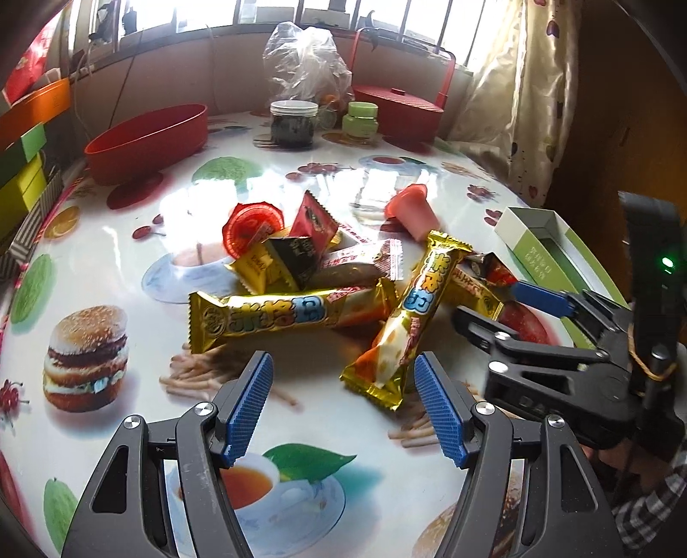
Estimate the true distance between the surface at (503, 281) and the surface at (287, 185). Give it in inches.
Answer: 9.2
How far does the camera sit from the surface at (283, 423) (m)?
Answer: 0.124
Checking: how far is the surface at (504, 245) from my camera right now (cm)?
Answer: 26.0
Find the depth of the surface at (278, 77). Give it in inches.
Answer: 14.1
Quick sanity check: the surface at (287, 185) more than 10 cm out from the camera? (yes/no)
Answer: yes
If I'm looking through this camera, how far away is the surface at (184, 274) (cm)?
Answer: 17.2
